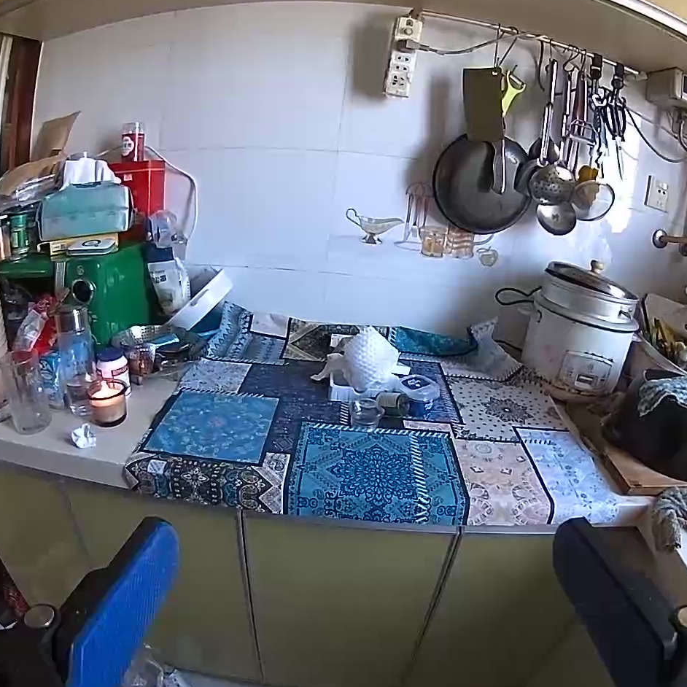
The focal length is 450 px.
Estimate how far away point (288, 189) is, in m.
0.89
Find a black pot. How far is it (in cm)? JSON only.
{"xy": [670, 427], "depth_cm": 62.0}
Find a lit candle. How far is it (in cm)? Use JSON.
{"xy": [108, 400], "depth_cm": 61.9}
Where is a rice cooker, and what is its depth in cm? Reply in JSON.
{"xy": [580, 340], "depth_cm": 80.1}
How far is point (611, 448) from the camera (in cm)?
70.2
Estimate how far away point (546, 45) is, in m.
0.68
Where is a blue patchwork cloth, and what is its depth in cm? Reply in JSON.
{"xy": [365, 472], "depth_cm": 62.1}
